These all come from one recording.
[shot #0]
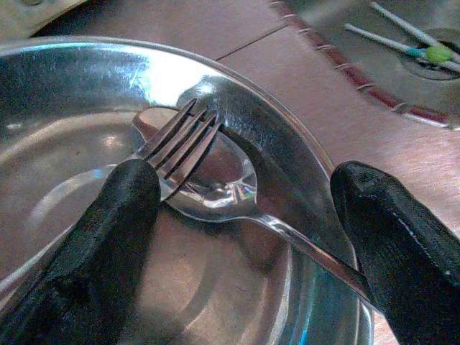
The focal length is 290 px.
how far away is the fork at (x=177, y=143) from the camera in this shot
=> Looks like 11.8 cm.
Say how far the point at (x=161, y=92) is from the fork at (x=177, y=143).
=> Estimated: 3.1 cm.
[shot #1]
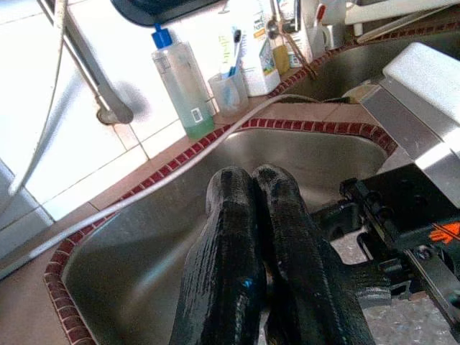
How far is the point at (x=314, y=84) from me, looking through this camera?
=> Roughly 74.0 cm from the viewpoint.
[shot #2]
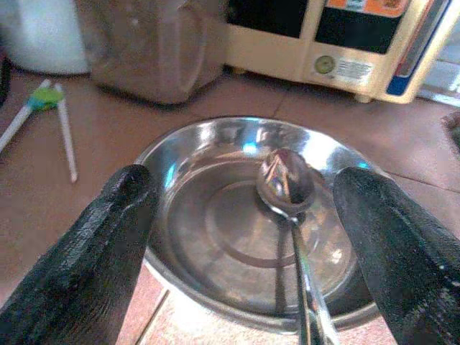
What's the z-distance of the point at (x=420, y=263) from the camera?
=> 6.1 cm, roughly.
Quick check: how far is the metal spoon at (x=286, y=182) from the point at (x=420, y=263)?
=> That's roughly 13.1 cm.
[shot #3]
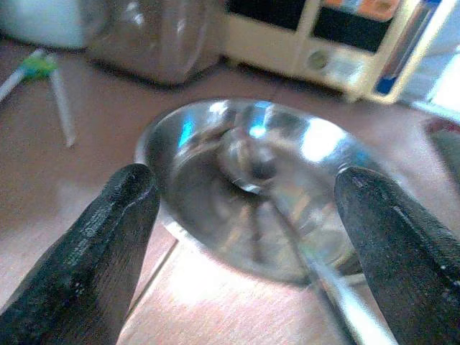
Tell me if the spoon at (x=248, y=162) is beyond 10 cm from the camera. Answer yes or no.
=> yes
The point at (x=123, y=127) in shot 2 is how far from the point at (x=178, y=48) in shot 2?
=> roughly 8.3 cm
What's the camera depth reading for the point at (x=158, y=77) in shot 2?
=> 25.4 cm or so.
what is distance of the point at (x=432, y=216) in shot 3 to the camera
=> Its depth is about 6.9 cm.
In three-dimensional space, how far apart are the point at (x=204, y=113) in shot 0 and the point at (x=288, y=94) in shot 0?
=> They're about 6.2 cm apart.
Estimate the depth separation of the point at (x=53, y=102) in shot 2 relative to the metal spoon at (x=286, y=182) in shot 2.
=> About 6.5 cm.
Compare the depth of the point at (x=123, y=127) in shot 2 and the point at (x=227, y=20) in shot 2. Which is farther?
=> My answer is the point at (x=227, y=20) in shot 2.
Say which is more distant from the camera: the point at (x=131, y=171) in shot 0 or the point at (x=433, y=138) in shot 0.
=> It would be the point at (x=433, y=138) in shot 0.
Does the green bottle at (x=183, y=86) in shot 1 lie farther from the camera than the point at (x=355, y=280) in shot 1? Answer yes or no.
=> yes
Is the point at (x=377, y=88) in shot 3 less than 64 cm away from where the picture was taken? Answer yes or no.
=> yes
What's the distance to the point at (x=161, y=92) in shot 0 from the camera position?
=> Roughly 13.3 cm from the viewpoint.
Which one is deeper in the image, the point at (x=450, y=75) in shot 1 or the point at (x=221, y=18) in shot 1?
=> The point at (x=221, y=18) in shot 1 sits farther back.
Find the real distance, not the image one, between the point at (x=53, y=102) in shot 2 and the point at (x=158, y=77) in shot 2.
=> Roughly 9.8 cm in a straight line.
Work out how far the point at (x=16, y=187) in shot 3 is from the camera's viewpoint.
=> Somewhere near 15.6 cm.
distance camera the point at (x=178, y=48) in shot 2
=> The point at (x=178, y=48) in shot 2 sits about 24.2 cm away.
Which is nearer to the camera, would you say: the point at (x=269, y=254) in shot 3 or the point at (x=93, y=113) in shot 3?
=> That would be the point at (x=269, y=254) in shot 3.
